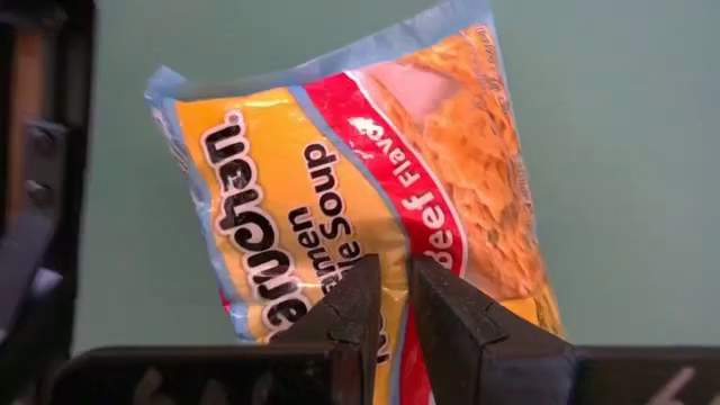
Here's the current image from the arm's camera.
The noodle packet at (371, 192) — depth? Reply in plain English.
Answer:
The camera is 10.2 centimeters from the noodle packet at (371, 192).
is pixel (363, 340) closer than 13 centimeters to the camera
Answer:
yes
Estimate the camera's range to pixel (584, 250). Reply in plain English.
Answer:
About 14.9 centimeters.
Estimate how far from the lens pixel (171, 312) is. Reply in plain English.
Answer:
17.8 centimeters.
What's the z-distance of pixel (297, 326) from the camera? Reply in plain English.
Answer:
Around 6.3 centimeters.
In the actual world, pixel (363, 340) is how far from the noodle packet at (371, 192)? Reply in plain English.
Answer:
They're about 4.8 centimeters apart.
what's the real distance pixel (109, 68) to pixel (171, 312)
Reply in plain English.
Answer:
Around 11.7 centimeters.
Does pixel (333, 134) or pixel (504, 60) sit farther from the camera? Reply in plain English.
Answer:
The more distant is pixel (504, 60).
